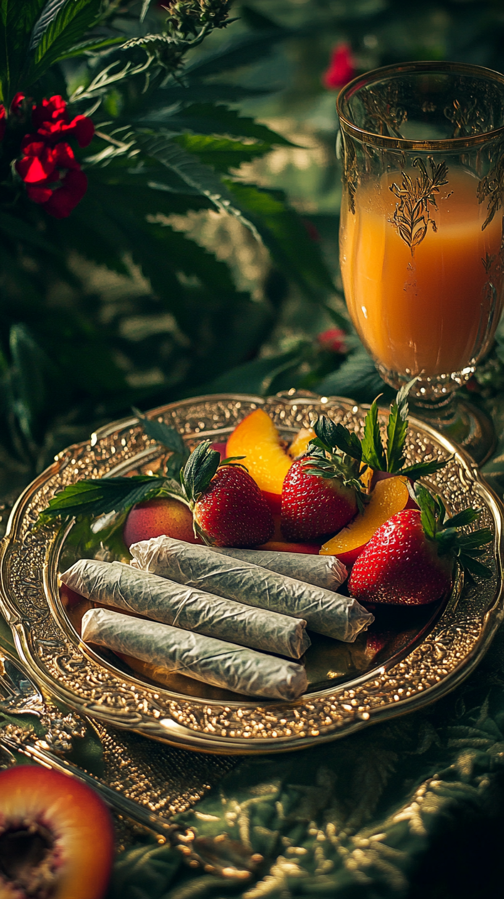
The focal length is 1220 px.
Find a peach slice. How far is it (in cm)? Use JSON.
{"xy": [261, 454], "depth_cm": 49.9}
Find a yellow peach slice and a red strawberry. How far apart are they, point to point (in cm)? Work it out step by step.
Yellow peach slice: pixel (369, 520), depth ≈ 46.3 cm
Red strawberry: pixel (417, 555), depth ≈ 43.0 cm
Difference across the image ≈ 1.7 cm
Depth difference = 46.3 − 43.0 = 3.3 cm
Straight-line distance = √(difference across the image² + depth difference²) = √(1.7² + 3.3²) = 3.7 cm
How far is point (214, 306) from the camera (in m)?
0.636
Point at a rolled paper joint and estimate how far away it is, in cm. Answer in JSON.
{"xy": [186, 607], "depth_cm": 43.4}
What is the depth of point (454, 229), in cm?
48.7
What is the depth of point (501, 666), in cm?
43.7
